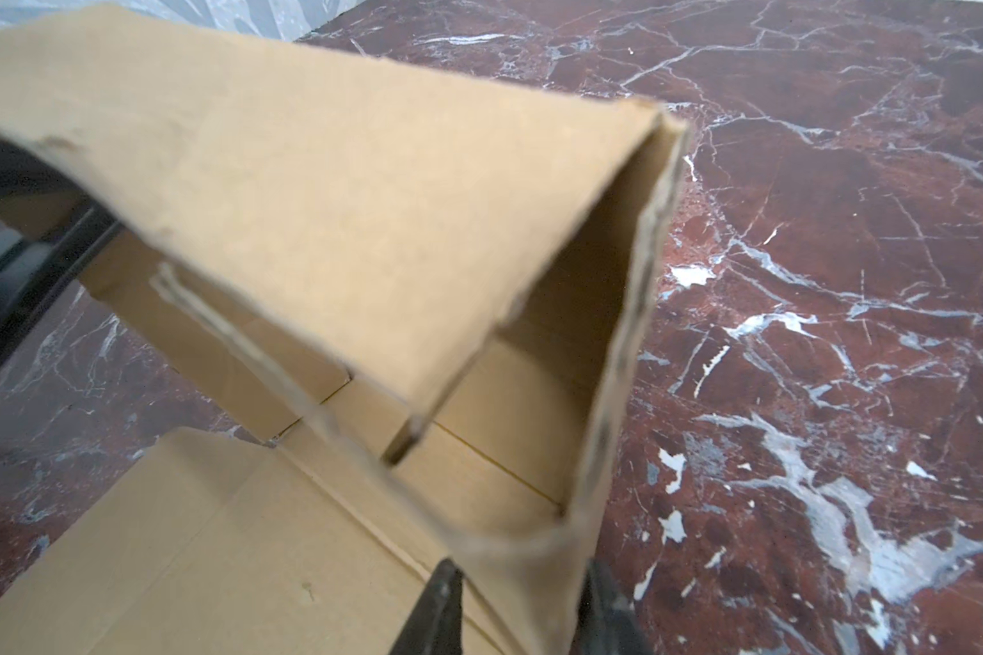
* **vertical TCP jog to the plain tan cardboard paper box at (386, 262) in wrist frame (cm; count up as positive):** 7.1
* **camera depth of the plain tan cardboard paper box (cm):** 5.1
* **the plain tan cardboard paper box left/right of gripper:** left
